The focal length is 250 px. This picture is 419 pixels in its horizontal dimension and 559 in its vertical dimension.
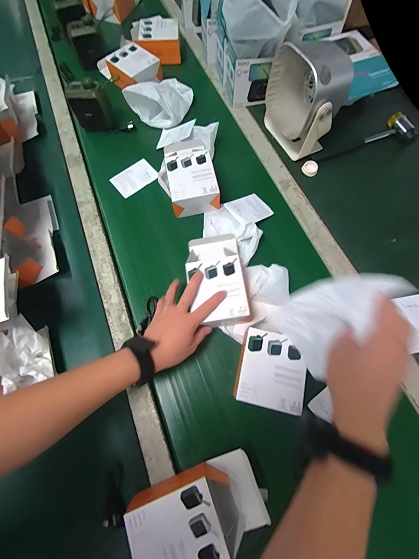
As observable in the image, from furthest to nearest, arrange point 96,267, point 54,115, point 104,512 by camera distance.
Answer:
point 54,115, point 96,267, point 104,512

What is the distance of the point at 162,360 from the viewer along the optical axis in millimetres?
361

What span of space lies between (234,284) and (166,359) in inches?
6.37

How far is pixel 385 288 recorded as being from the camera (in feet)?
0.942

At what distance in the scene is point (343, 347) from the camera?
0.921ft

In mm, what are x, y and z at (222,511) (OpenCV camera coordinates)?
(20, 343, 370)

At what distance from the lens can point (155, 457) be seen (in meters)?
0.398

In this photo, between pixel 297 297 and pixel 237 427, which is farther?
pixel 237 427

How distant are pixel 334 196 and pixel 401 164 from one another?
6.94 inches

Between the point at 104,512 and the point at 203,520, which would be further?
the point at 104,512

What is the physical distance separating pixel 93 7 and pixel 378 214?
103.1 centimetres

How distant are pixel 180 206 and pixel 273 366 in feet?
1.141

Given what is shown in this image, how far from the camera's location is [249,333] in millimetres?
406

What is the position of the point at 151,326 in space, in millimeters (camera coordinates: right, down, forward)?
(-93, 76, 400)

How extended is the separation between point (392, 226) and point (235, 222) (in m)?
0.342

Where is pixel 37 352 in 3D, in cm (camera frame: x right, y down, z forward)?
(-29.0, 12.2, 42.3)

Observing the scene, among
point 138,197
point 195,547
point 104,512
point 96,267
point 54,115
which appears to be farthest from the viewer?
point 54,115

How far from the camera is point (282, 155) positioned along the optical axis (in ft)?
1.993

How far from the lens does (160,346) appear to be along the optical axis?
1.198ft

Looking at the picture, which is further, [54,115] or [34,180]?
[54,115]

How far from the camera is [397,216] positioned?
54.9cm

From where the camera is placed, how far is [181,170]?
20.37 inches

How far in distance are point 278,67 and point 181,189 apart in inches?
13.01
